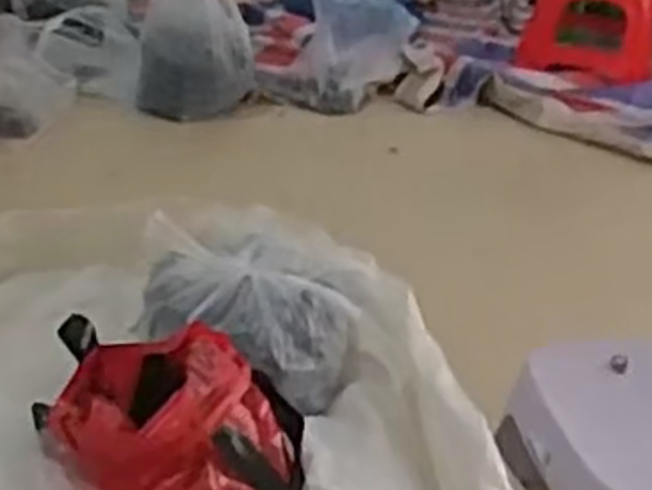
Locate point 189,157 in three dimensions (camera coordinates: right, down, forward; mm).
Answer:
(-277, -178, 2185)

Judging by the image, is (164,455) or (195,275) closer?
(164,455)

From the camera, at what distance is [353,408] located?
1135mm

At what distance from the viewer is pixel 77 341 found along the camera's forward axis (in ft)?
3.52

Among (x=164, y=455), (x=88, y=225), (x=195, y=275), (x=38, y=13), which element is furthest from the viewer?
(x=38, y=13)

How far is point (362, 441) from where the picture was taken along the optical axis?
41.95 inches

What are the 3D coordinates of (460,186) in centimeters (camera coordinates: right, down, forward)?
(27.5, -12.1, 224.9)

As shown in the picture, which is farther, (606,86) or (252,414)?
(606,86)

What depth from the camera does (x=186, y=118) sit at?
2.25m

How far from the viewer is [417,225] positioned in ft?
7.29

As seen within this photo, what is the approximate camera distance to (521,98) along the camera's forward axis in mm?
2359

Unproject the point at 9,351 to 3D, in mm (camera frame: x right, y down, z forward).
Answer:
(-346, 117, 1162)

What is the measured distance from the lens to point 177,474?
3.077 ft

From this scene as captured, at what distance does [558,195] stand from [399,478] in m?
1.34

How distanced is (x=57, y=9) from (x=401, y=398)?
167.4 cm

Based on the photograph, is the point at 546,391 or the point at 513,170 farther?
the point at 513,170

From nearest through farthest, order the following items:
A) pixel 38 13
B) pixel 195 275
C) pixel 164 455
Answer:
pixel 164 455
pixel 195 275
pixel 38 13

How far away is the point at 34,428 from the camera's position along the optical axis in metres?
1.02

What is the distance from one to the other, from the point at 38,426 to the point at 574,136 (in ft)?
5.17

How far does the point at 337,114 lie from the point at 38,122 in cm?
63.7

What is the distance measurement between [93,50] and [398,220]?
77.9 cm

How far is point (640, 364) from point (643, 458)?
0.420ft

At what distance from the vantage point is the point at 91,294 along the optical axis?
1.28m
